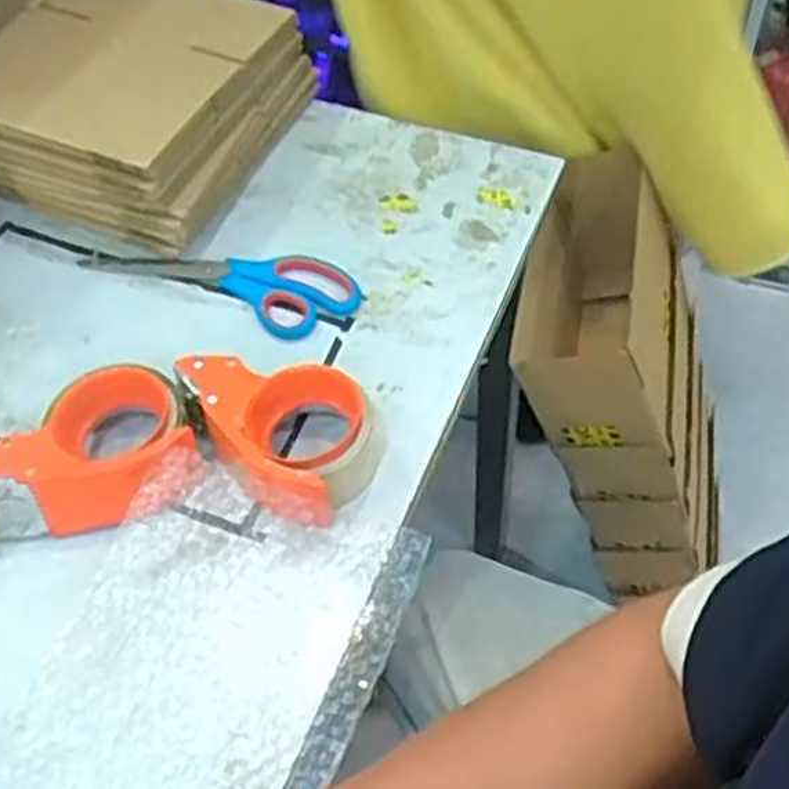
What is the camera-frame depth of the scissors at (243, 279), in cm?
78.4
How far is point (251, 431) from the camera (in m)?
0.627
